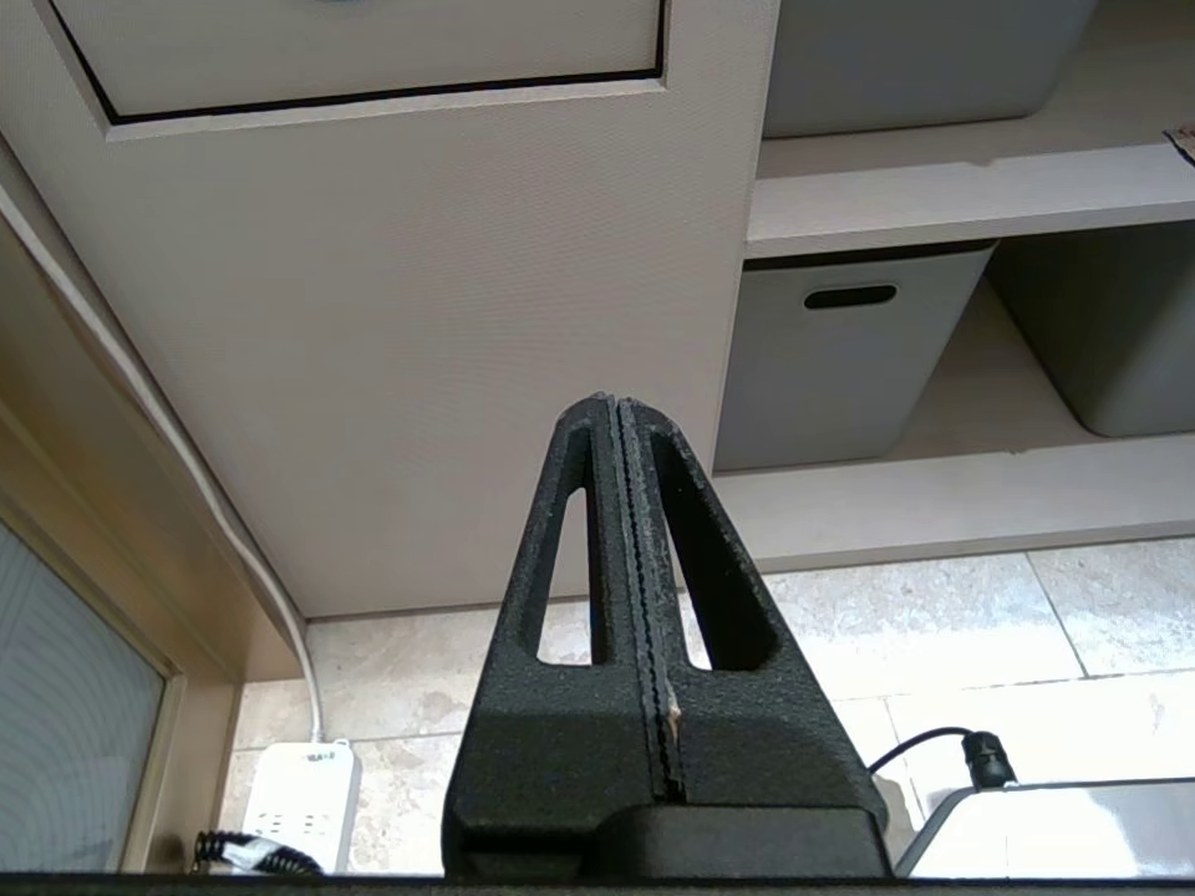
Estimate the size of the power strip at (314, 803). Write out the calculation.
Real size ≈ 9.4 cm
Endpoints: (251, 793), (355, 810)
Size in the image = √((355 - 251)² + (810 - 793)²) = 105 px
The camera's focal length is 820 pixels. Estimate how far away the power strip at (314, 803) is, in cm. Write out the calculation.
Depth = focal length × real size / size in the image = 820 × 9.4 / 105 = 73.4 cm
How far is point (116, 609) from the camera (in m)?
0.624
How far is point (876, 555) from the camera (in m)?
0.828
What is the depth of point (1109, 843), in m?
0.458
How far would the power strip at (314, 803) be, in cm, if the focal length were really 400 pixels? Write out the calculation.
Depth = focal length × real size / size in the image = 400 × 9.4 / 105 = 35.8 cm
